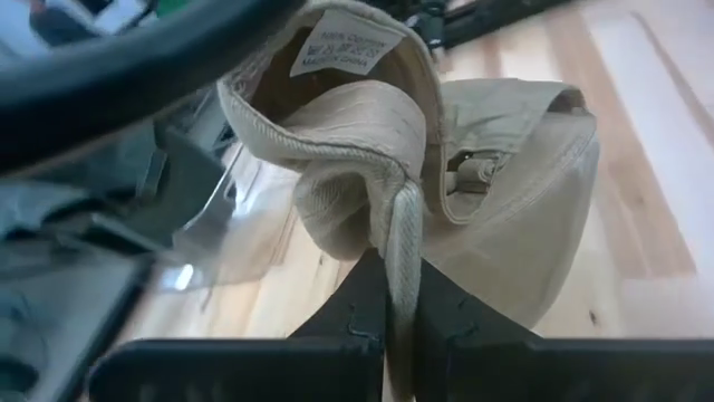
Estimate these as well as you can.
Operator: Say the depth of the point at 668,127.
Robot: 10.8 in
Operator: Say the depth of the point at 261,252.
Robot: 16.8 in
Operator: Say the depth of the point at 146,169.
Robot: 17.0 in
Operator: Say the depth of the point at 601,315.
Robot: 8.6 in
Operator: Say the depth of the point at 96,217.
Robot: 14.1 in
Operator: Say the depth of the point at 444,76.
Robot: 18.8 in
